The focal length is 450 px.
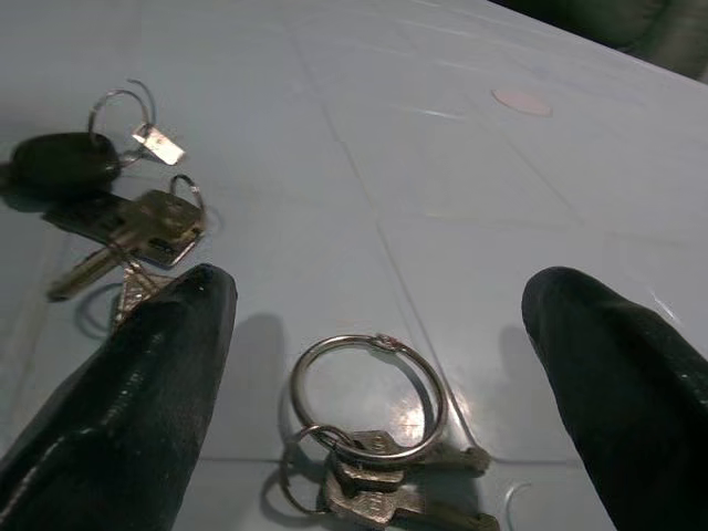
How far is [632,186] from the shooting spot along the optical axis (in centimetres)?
26.7

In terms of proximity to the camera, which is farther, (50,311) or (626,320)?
(50,311)

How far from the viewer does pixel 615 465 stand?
72mm

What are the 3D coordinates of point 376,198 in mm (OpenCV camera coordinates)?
(10, -27, 202)

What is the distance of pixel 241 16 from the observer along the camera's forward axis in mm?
345

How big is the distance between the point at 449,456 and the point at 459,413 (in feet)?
0.048

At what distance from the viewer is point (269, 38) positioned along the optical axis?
0.323 meters

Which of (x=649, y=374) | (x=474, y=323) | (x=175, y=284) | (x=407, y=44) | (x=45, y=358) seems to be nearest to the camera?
(x=649, y=374)

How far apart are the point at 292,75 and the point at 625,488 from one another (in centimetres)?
27.2

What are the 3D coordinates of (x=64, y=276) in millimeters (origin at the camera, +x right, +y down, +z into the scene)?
(-88, 5, 137)

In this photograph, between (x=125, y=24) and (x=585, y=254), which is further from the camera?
(x=125, y=24)

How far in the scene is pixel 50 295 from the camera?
0.433 ft

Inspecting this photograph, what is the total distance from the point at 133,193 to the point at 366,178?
9.9 cm

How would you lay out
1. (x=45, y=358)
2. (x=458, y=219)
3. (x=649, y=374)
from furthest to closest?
(x=458, y=219) → (x=45, y=358) → (x=649, y=374)

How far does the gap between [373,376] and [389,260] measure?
0.173ft

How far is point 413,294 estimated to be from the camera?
163 mm

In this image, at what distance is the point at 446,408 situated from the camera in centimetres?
12.8

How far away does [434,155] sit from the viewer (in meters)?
0.242

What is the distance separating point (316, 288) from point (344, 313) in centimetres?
1.4

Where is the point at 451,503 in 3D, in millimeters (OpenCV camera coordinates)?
(24, 61, 112)

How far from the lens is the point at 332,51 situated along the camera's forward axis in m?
0.328

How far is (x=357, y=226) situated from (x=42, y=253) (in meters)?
0.109

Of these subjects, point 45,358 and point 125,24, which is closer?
point 45,358
